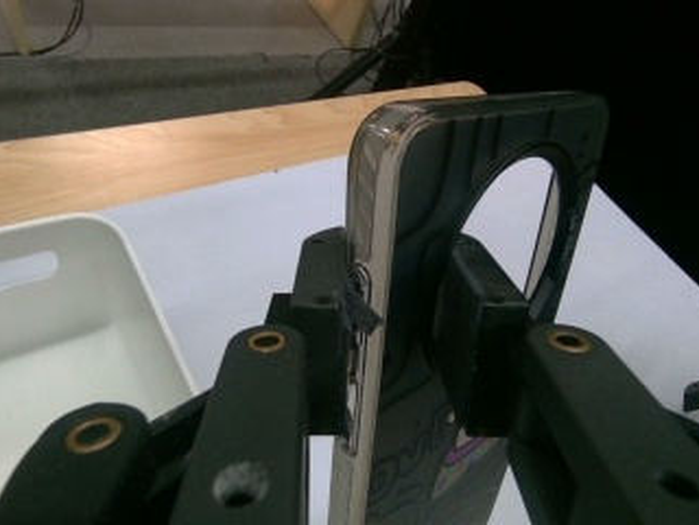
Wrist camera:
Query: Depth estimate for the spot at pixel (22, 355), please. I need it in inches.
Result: 10.5 inches
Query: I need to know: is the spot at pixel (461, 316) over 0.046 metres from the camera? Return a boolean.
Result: True
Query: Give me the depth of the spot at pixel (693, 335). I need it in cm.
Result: 49.1 centimetres
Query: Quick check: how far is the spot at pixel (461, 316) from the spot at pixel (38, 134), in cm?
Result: 142.7 centimetres
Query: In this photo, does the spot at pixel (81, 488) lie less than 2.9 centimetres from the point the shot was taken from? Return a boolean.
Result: False
